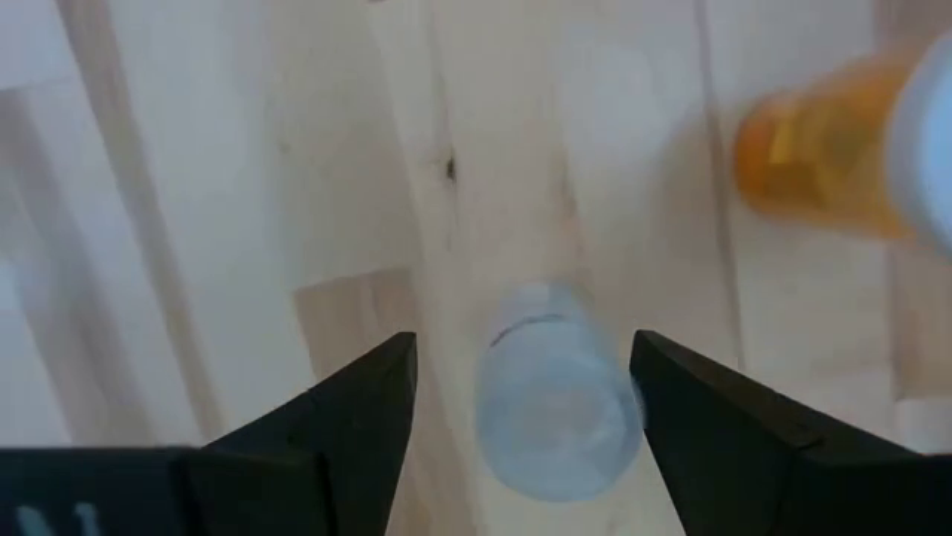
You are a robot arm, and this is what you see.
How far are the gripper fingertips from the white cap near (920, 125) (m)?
approx. 0.078 metres
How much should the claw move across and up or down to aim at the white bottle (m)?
0.004 metres to the right; 0.001 metres down
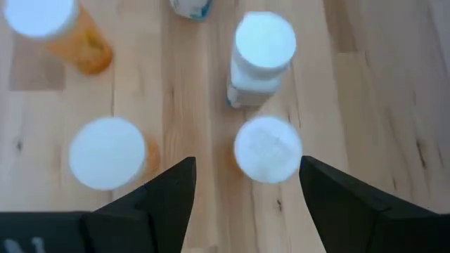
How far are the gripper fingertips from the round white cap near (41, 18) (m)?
approx. 0.163 metres
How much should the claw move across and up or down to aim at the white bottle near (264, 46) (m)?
0.012 metres to the right; 0.054 metres up
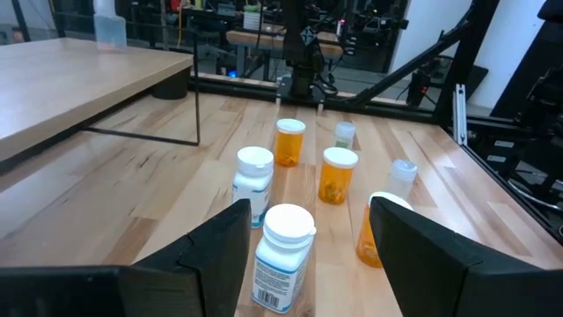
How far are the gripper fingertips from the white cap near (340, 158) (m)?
approx. 0.263 metres
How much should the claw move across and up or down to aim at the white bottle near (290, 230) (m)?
0.006 metres to the left; 0.066 metres down
